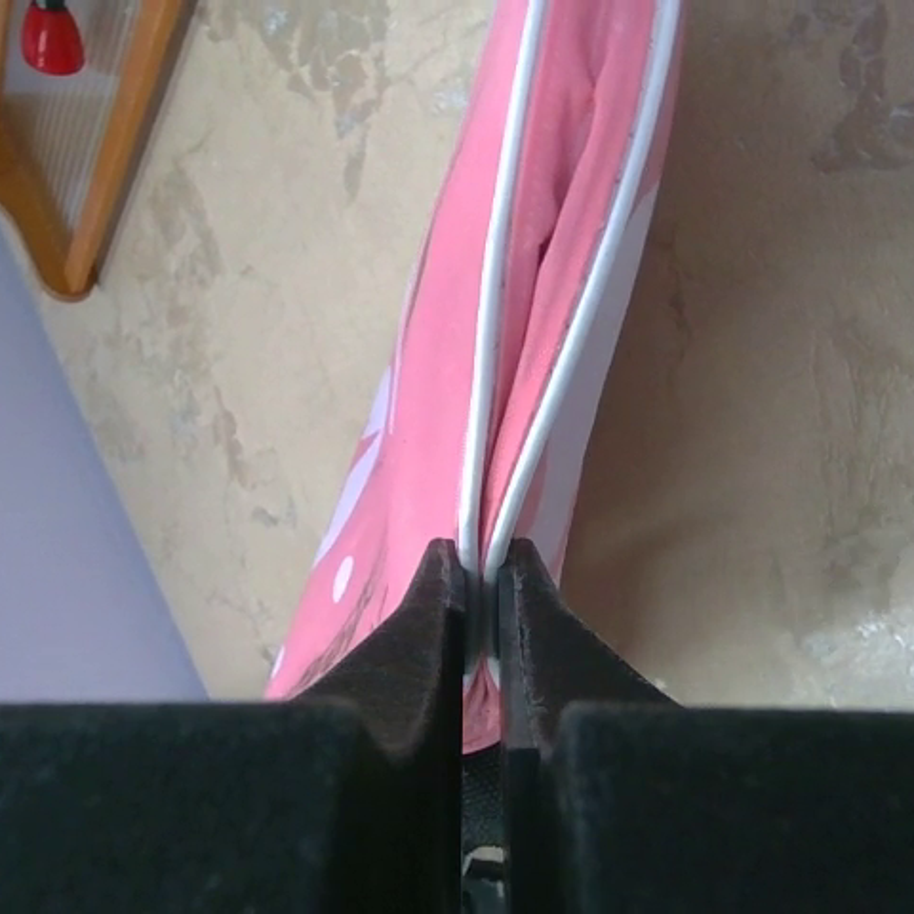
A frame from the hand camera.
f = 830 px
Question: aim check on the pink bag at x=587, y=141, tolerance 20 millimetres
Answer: no

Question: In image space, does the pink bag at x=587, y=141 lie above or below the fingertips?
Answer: above

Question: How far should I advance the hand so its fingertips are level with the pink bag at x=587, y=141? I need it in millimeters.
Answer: 46

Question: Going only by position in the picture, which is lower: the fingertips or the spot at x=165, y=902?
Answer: the spot at x=165, y=902

